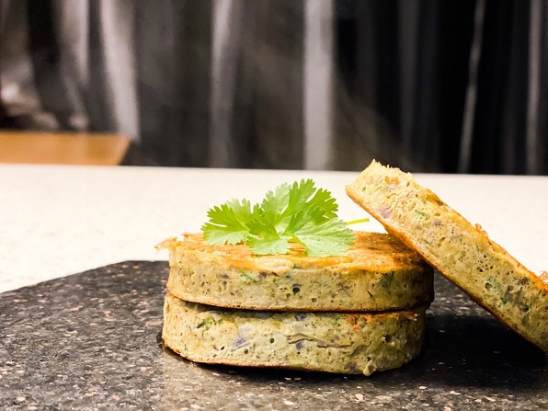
Is the stacked fritter at pixel (298, 305) the larger one, or is the herb garnish?
the stacked fritter
How long is the cooked patty at pixel (301, 276)?
7.2 cm
Say the depth of the cooked patty at pixel (301, 276).
31.9 cm
